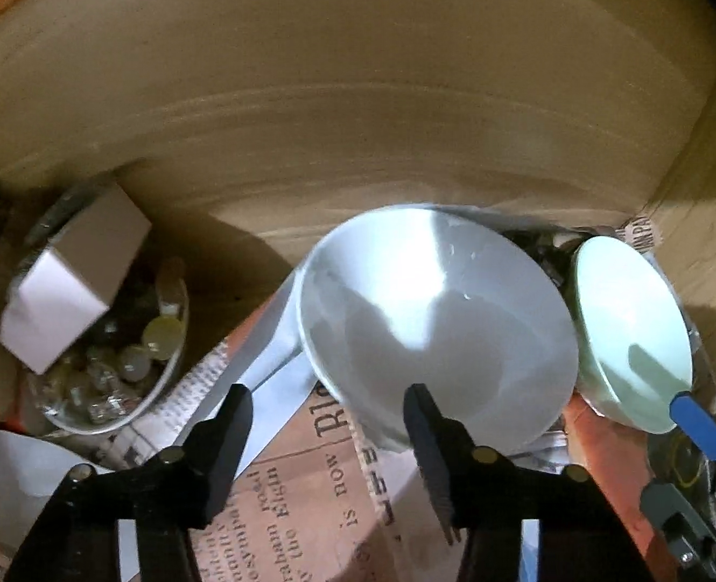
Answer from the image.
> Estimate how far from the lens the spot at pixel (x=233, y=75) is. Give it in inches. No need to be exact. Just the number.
4
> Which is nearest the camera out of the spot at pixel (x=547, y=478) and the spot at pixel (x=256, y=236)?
spot at pixel (x=547, y=478)
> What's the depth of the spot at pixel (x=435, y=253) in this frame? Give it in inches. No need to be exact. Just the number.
7
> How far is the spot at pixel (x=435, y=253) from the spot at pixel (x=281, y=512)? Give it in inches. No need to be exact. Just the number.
6
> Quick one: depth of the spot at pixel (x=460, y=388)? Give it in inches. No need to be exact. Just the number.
6
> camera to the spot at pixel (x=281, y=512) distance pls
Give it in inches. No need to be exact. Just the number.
5
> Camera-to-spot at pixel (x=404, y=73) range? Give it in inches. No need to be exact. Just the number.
4
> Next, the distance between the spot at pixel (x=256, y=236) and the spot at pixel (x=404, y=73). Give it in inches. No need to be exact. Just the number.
4
